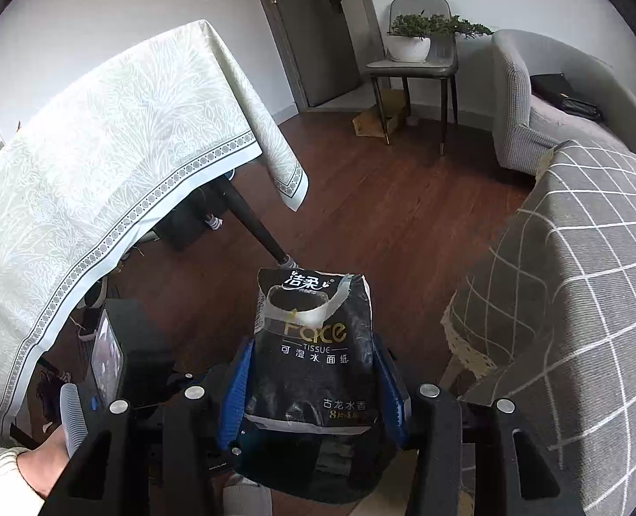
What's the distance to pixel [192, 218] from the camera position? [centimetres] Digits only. 104.9
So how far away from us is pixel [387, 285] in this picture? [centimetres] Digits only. 72.7
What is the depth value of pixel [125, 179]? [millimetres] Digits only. 315
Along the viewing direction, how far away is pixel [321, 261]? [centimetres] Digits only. 84.8
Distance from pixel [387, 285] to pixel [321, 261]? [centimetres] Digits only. 22.8
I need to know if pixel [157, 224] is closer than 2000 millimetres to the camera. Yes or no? yes
